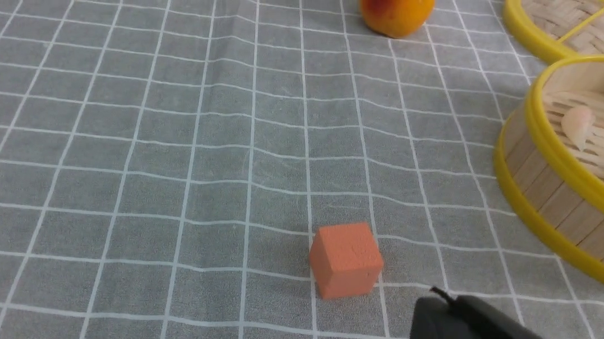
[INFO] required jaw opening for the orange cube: 48 millimetres
